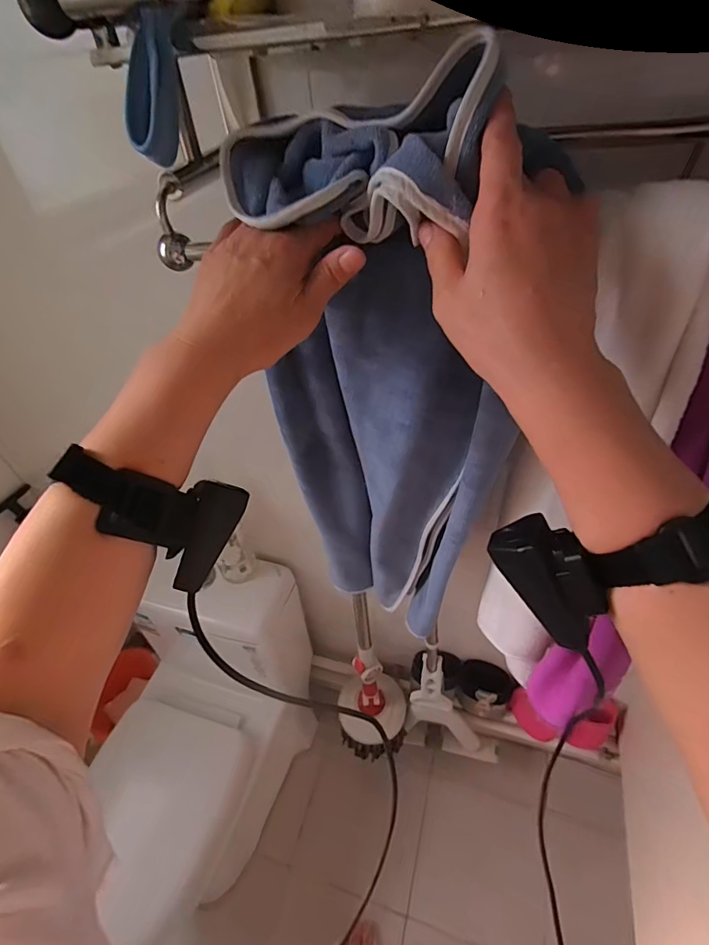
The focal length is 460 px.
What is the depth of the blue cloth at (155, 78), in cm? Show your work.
Endpoints: (152, 8), (152, 163)
True size ≈ 9.4 cm
Size in the image = 163 - 8 = 155 px
Depth = focal length · true size / size in the image = 460 · 9.4 / 155 = 27.9 cm
